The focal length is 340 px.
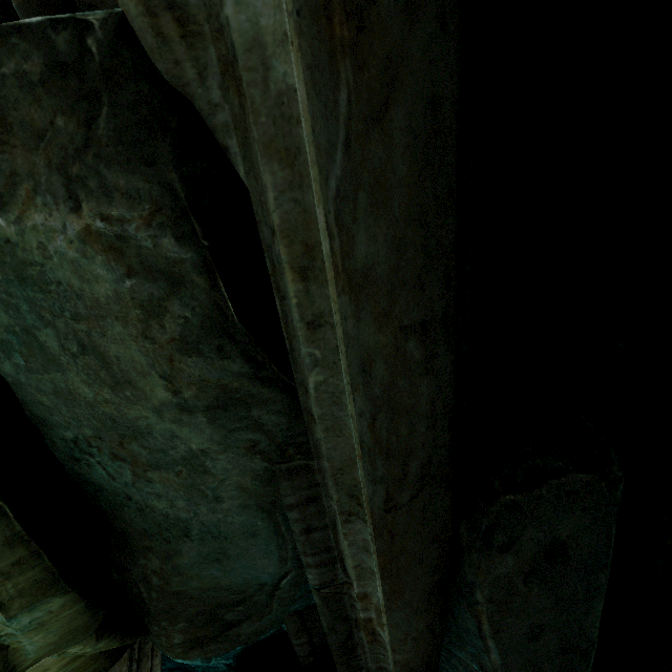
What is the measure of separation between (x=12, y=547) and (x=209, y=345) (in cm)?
114

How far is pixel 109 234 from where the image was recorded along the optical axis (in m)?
0.87

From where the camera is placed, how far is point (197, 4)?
2.50ft

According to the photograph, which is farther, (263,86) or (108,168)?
(108,168)

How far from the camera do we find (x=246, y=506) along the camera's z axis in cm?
155

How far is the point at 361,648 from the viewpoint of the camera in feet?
6.09

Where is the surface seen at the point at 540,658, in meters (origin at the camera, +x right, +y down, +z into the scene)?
(0.85, 1.35, 1.40)

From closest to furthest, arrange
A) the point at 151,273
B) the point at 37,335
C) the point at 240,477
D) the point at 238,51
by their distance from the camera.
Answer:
the point at 238,51, the point at 151,273, the point at 37,335, the point at 240,477

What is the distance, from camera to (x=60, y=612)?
1.47 m

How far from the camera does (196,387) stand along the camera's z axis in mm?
1112

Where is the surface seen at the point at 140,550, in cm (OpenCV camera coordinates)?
(-103, 113, 177)

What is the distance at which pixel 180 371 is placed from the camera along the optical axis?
3.54ft

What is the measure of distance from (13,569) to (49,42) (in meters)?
1.74

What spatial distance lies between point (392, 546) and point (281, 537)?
73cm

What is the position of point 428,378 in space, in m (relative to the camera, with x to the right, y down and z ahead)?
(0.25, 0.12, 0.91)

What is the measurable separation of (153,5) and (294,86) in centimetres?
42

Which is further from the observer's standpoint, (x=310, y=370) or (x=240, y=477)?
(x=240, y=477)

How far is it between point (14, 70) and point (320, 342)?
3.21 ft

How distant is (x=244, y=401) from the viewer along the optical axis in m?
1.17

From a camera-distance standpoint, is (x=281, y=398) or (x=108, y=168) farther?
(x=281, y=398)

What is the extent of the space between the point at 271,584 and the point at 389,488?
1444mm

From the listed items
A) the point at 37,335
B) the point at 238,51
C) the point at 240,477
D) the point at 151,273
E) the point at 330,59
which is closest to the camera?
the point at 330,59

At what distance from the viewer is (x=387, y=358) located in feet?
2.83
